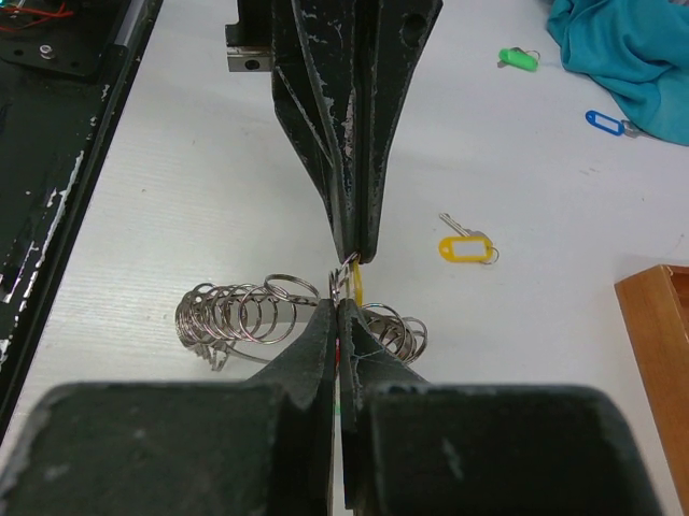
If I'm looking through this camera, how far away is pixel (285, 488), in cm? 4.0 cm
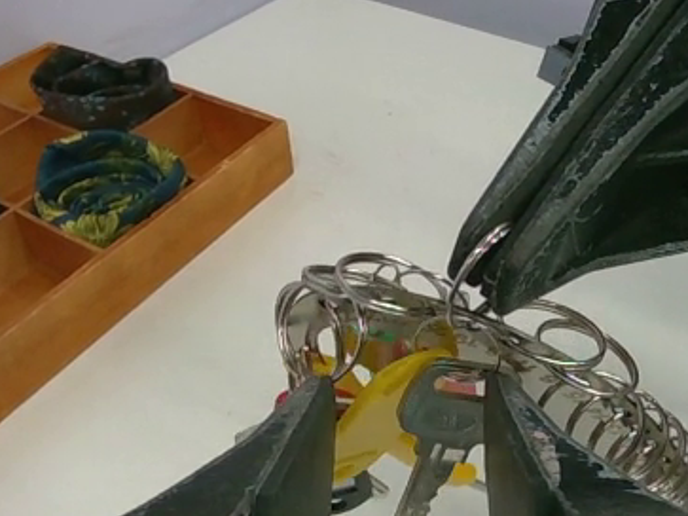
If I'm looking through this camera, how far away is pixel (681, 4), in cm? 12.7 cm
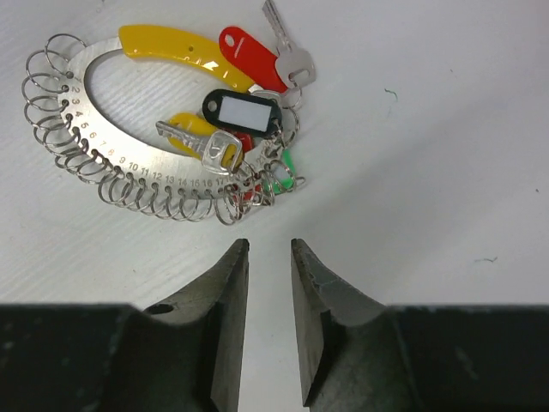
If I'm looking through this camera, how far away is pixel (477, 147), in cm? 21.9 cm
